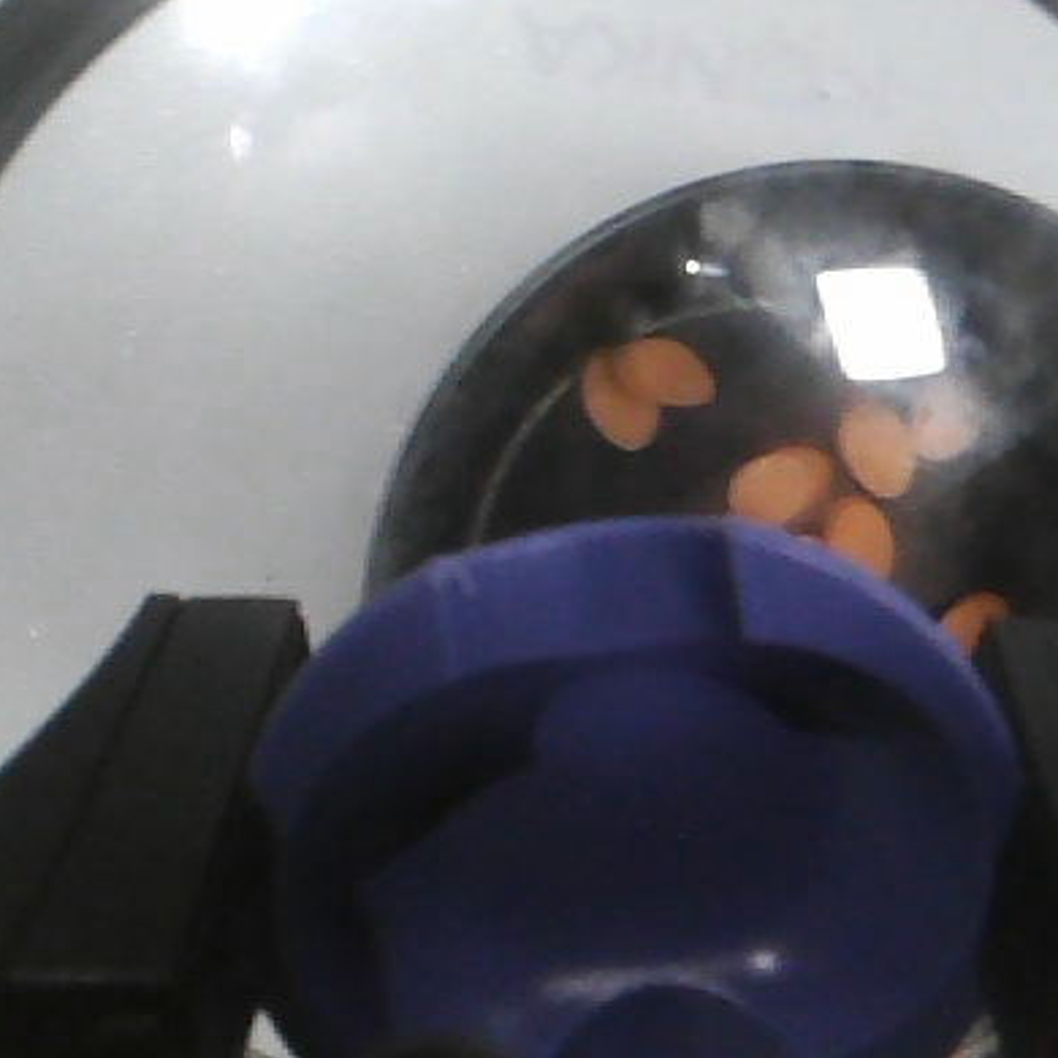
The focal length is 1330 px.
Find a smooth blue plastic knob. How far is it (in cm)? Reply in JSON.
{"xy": [638, 801], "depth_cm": 9.4}
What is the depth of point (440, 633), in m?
0.087
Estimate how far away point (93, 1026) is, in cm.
7.2
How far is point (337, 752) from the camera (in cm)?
8.8
